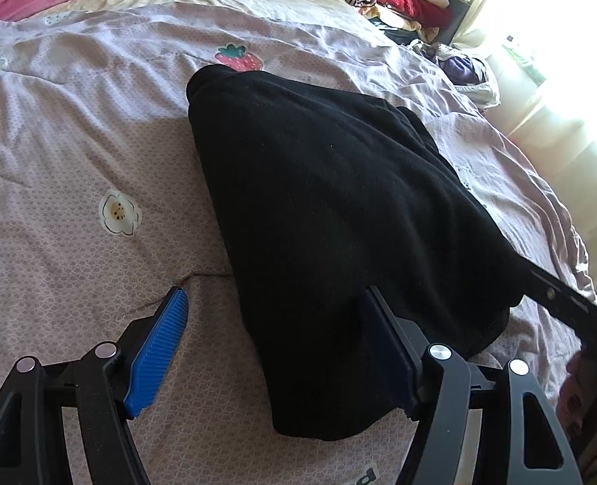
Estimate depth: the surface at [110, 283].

5.4 inches

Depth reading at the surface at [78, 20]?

10.0 inches

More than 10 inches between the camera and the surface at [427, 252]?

nope

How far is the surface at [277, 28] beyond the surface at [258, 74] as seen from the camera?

6.8 inches

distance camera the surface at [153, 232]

6.3 inches

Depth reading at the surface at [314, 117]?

6.7 inches

